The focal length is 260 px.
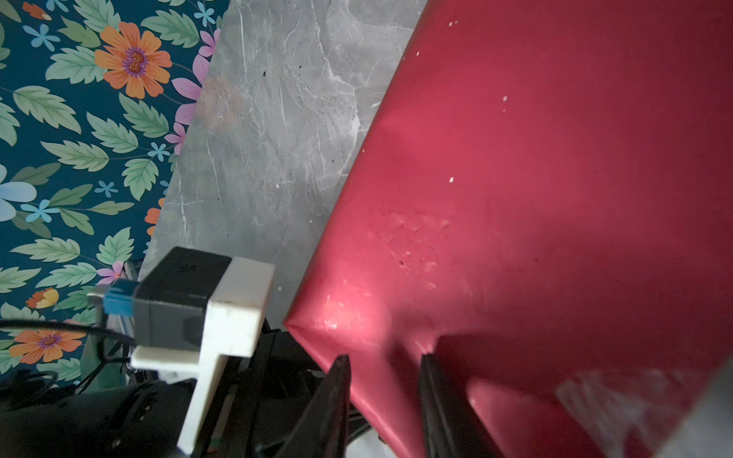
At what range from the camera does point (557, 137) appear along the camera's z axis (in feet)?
0.268

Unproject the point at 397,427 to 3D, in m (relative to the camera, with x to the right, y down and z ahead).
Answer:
(0.005, 0.073, 0.096)

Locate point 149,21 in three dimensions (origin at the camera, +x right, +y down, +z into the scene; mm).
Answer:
(-387, -309, 420)

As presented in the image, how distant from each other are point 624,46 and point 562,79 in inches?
0.63

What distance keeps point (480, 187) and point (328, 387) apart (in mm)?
80

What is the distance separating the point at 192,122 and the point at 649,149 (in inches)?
22.18

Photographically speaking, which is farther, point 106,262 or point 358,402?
point 106,262

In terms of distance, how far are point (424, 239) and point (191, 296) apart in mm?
91

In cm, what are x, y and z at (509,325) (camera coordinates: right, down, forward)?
(4.2, 3.3, 8.5)

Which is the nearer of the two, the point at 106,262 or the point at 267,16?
the point at 267,16

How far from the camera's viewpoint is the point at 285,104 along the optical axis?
0.980ft

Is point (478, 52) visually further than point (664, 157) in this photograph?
Yes

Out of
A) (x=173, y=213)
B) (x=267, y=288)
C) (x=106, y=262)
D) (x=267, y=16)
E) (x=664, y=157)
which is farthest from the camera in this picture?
(x=106, y=262)

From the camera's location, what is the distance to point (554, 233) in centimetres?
8.2

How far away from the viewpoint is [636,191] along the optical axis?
69 mm

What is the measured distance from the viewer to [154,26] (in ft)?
1.401

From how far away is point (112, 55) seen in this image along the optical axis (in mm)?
408

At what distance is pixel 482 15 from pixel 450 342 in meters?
0.117

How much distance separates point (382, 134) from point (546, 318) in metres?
0.089

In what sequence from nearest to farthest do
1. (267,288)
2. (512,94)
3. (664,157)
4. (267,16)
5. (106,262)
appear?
(664,157), (512,94), (267,288), (267,16), (106,262)

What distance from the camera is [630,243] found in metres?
0.070

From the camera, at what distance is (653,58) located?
70 mm

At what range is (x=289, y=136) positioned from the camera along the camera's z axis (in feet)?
0.942
